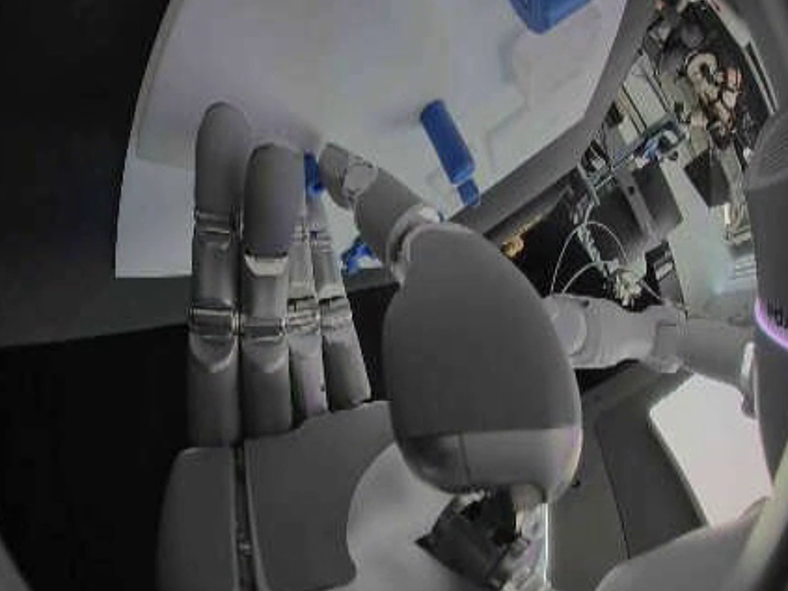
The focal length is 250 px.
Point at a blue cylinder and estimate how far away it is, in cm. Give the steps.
Pixel: (438, 125)
Edge pixels: (428, 104), (466, 179)
Size in the image = sqrt((466 - 428)**2 + (179 - 104)**2) = 84 px
Physical size ~ 4.2 cm
Distance = focal length * physical size / size in the image = 250 * 4.2 / 84 = 12.5 cm
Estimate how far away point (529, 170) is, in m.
0.389
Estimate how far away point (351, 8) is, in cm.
7.5
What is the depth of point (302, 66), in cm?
8.6
